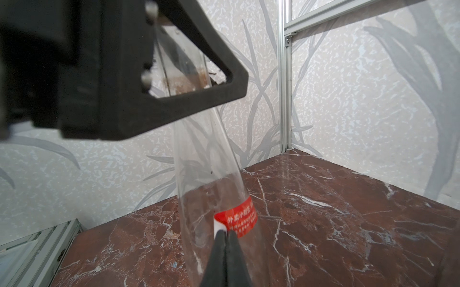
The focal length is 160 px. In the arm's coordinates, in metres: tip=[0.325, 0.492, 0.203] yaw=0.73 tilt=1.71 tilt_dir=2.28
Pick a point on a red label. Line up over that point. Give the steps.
Red label: at (241, 218)
Going straight down, the gripper lands at: (225, 236)
Offset right in the picture ≈ 0.010 m
Offset up in the picture ≈ 0.016 m
Picture right, in the arm's axes = (cos(yaw), sin(yaw)) = (cos(0.73), sin(0.73)) = (0.745, 0.667)
Picture up, in the arm's axes = (-sin(yaw), cos(yaw)) = (-0.667, 0.745)
Move = offset right × picture right + offset up × picture up = 0.010 × (0.745, 0.667) + 0.016 × (-0.667, 0.745) = (-0.003, 0.019) m
New position = tip + move = (0.325, 0.492) + (-0.003, 0.019) = (0.322, 0.511) m
Distance to move = √((-0.003)² + 0.019²) = 0.019 m
Lined up to begin with (within 0.02 m)? 0.019 < 0.02, so yes
